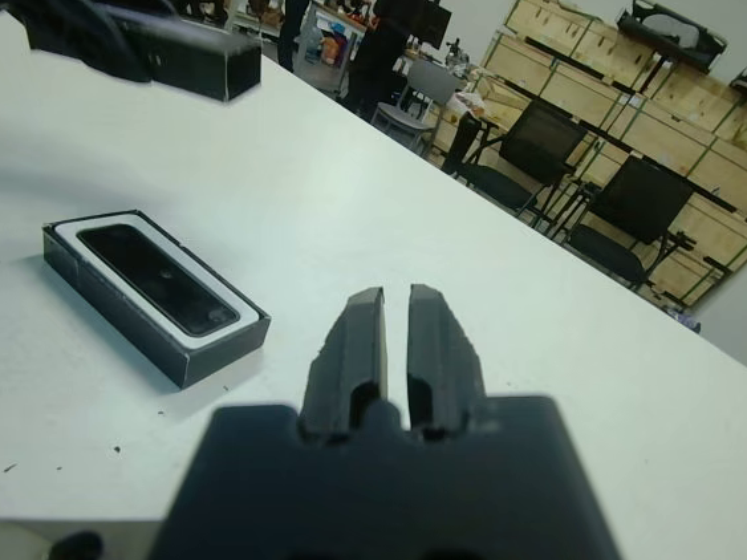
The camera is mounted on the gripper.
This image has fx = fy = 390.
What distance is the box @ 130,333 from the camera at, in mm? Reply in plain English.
From where the picture was taken, the box @ 130,333 is about 178 millimeters away.
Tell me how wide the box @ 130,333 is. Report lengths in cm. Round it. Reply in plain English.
The real width of the box @ 130,333 is roughly 5 centimeters.
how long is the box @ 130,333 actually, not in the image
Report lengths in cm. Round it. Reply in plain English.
At its longest, the box @ 130,333 measures roughly 11 centimeters.
